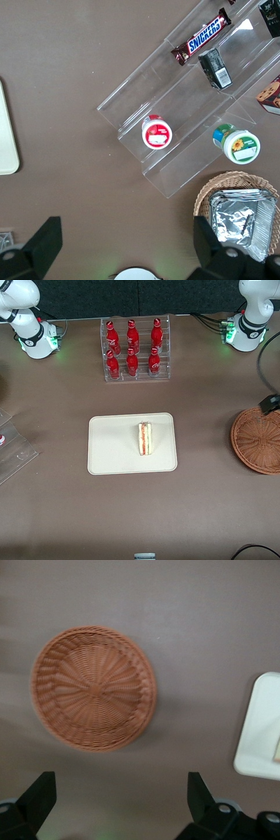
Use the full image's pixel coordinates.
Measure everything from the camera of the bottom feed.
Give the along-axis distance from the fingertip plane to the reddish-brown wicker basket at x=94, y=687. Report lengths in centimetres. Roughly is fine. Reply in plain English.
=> Along the tool axis, the reddish-brown wicker basket at x=94, y=687 sits beyond the tool tip by 41 cm.
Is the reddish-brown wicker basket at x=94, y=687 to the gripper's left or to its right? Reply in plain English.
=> To center on the reddish-brown wicker basket at x=94, y=687, the arm must translate left.
